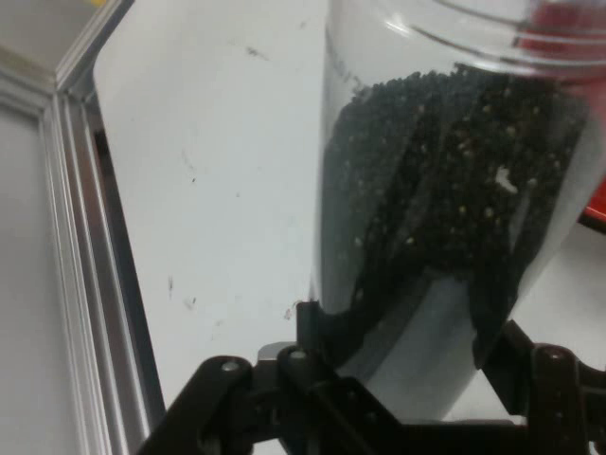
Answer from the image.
<question>Is the camera closer to the spot at pixel [154, 162] than to the spot at pixel [89, 122]?
Options: No | Yes</question>
<answer>Yes</answer>
<question>Find the depth of the spot at pixel [104, 282].
Options: 72.5 centimeters | 8.9 centimeters | 18.0 centimeters | 36.1 centimeters</question>
<answer>72.5 centimeters</answer>
<question>From the camera, how far is the spot at pixel [225, 174]?
Options: 78.8 centimeters | 31.6 centimeters | 49.9 centimeters</question>
<answer>49.9 centimeters</answer>
<question>What's the length of the vector from the spot at pixel [104, 282] to the spot at pixel [184, 401]?
Options: 34.3 centimeters | 65.2 centimeters</question>
<answer>65.2 centimeters</answer>
